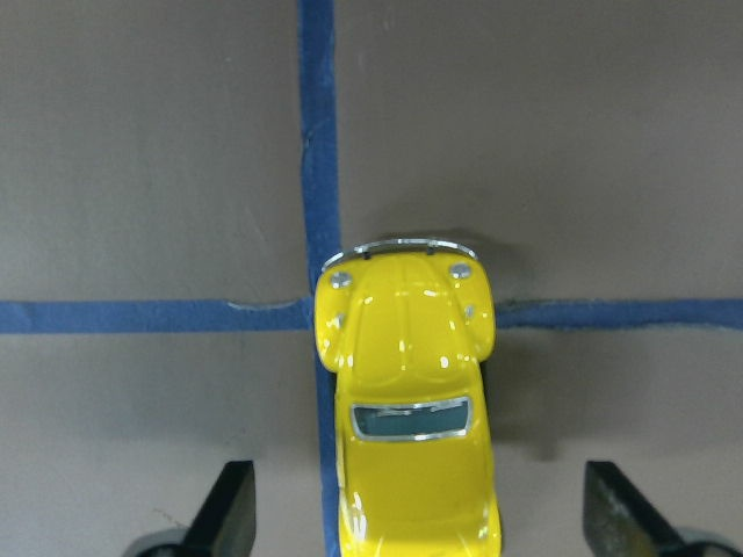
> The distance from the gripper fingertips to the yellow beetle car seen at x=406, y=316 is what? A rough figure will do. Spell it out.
Five centimetres
